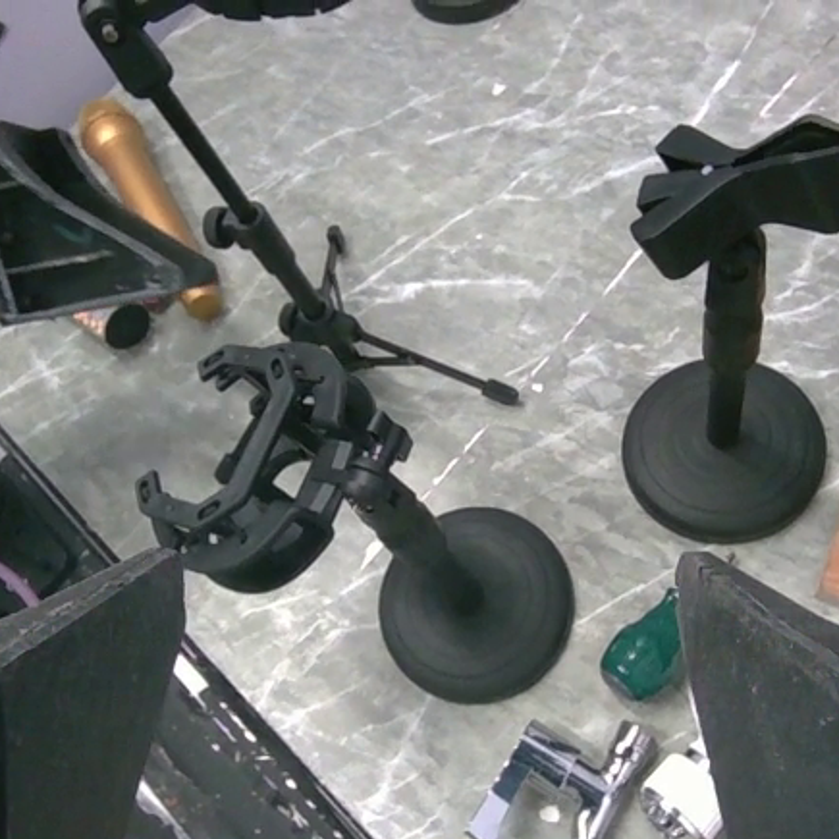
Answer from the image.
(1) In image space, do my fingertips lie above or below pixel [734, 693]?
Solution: above
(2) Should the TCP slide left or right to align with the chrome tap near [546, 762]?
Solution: right
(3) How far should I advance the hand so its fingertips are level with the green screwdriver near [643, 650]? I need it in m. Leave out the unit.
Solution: 0.113
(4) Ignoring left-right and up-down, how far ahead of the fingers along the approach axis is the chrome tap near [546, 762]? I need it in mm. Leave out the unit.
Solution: 68
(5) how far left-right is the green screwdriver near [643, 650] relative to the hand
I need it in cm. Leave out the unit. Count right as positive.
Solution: 9.7
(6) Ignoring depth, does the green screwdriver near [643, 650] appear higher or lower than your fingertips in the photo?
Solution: lower
